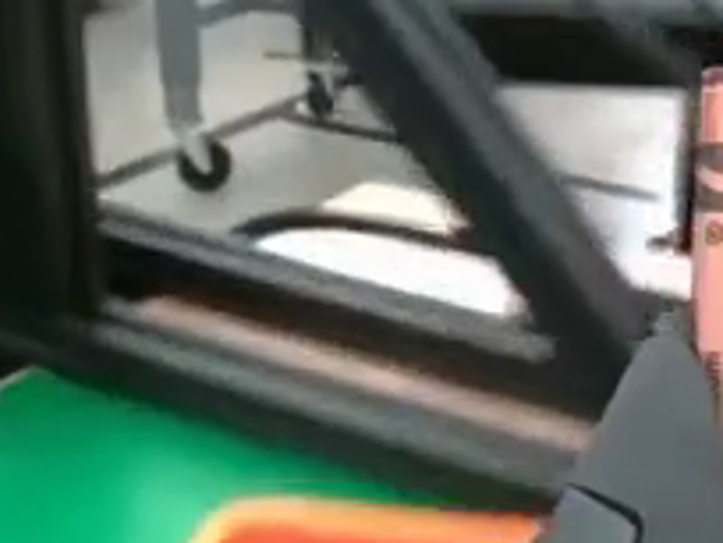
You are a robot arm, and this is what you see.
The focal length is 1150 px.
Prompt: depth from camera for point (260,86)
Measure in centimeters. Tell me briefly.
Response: Point (260,86) has a depth from the camera of 287.2 centimeters.

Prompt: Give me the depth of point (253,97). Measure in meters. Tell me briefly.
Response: Along the camera's viewing axis, point (253,97) is 2.802 meters out.

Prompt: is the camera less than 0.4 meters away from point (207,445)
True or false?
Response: true

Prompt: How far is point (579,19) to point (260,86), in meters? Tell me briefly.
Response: In the real scene, point (579,19) and point (260,86) are separated by 2.371 meters, point to point.

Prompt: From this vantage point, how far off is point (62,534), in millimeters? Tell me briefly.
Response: The depth of point (62,534) is 298 millimeters.

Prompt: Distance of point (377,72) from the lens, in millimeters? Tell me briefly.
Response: The camera sees point (377,72) at a depth of 262 millimeters.

